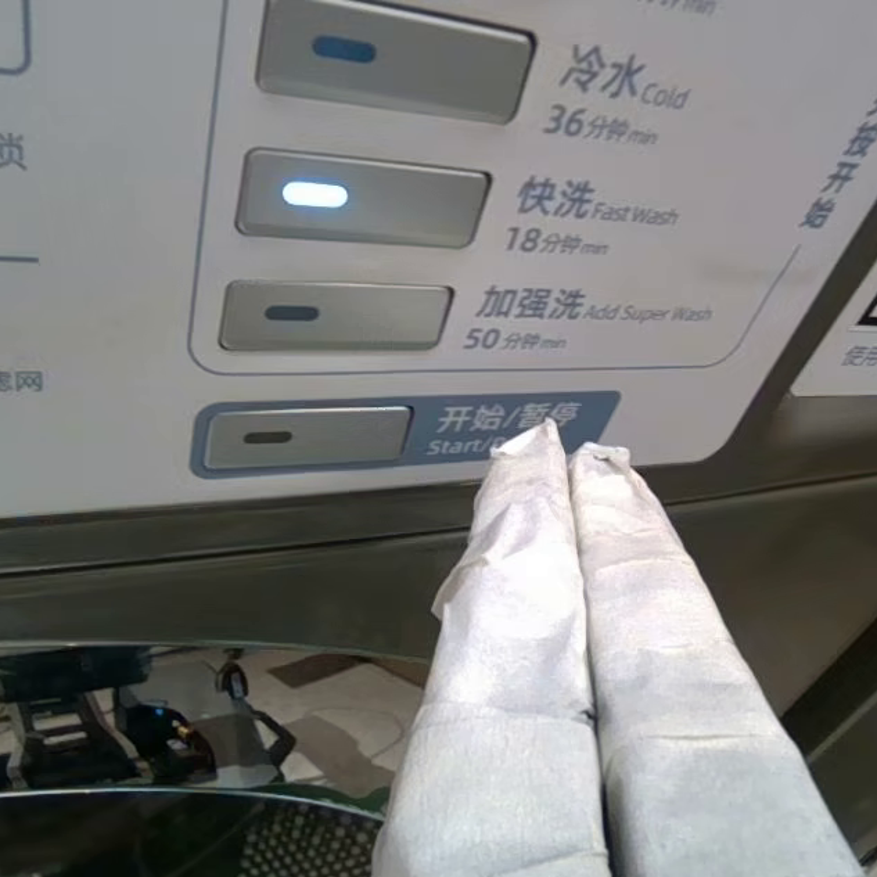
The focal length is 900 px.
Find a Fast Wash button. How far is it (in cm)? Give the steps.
Location: (360, 200)
Endpoints: (242, 190), (478, 216)
Size in the image = √((478 − 242)² + (216 − 190)²) = 237 px
Actual size ≈ 2.8 cm
Depth = focal length × actual size ÷ size in the image = 900 × 2.8 ÷ 237 = 10.6 cm
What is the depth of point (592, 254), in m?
0.12
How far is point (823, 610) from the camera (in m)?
0.26
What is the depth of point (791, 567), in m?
0.23
